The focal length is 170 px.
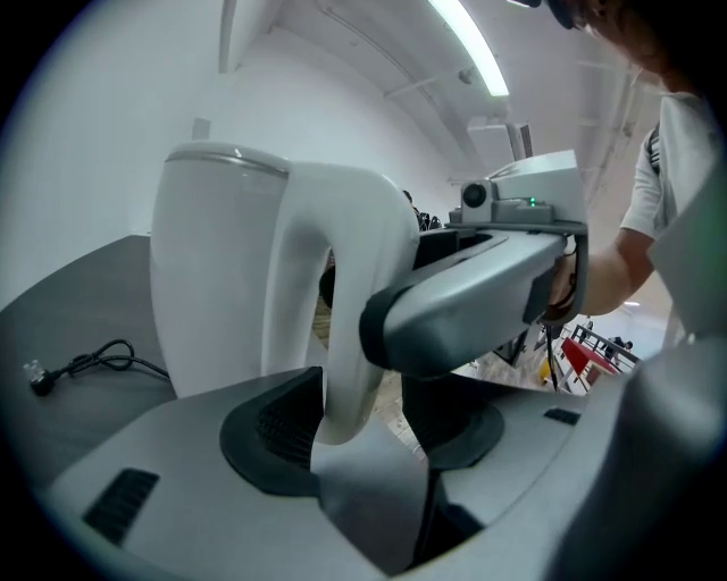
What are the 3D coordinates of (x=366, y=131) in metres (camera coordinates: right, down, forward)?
(0.031, -2.072, 1.806)

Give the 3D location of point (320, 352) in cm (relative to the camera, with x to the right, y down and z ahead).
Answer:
(-8.6, 13.1, 32.3)

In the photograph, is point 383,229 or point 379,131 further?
point 379,131

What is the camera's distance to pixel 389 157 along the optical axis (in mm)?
2155

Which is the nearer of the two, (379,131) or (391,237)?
(391,237)

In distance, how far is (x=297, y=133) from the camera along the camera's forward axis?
140.7 centimetres

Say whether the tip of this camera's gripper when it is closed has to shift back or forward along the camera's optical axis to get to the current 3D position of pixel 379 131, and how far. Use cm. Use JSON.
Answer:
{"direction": "forward", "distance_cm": 178.6}

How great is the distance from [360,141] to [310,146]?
2.291 ft

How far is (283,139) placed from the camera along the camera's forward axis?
1362mm

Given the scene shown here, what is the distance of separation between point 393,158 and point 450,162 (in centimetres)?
156.4

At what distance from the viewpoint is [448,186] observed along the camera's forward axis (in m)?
3.185

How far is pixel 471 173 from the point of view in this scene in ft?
9.298

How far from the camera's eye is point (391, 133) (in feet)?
6.562

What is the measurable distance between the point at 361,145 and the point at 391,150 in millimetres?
526

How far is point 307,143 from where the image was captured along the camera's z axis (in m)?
1.521

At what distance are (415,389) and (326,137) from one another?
240.3cm

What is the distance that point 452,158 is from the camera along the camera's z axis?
2.660m

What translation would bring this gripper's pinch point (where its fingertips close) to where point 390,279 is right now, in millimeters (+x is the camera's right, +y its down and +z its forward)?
(1, -56, -50)

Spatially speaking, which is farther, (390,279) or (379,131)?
(379,131)

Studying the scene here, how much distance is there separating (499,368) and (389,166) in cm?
324.3

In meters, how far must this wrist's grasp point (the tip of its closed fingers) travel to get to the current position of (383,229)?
0.090

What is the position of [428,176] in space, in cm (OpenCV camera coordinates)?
(119.8, -205.1, 274.0)

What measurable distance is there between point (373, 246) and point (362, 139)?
8.584 feet

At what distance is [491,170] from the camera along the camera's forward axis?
210.0 centimetres
